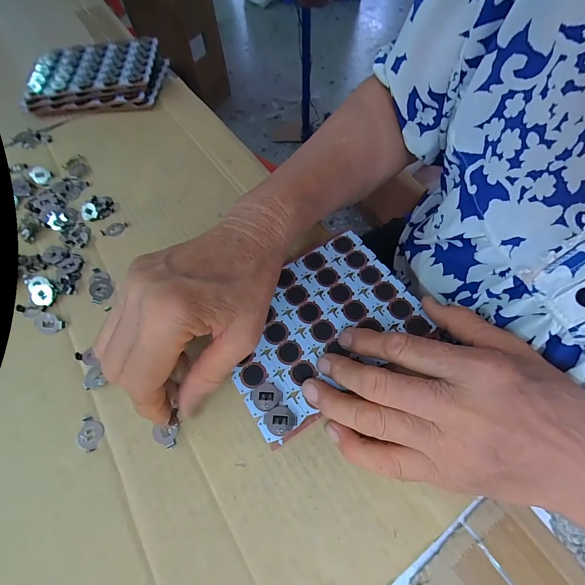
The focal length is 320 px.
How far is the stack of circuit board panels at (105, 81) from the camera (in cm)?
39.8
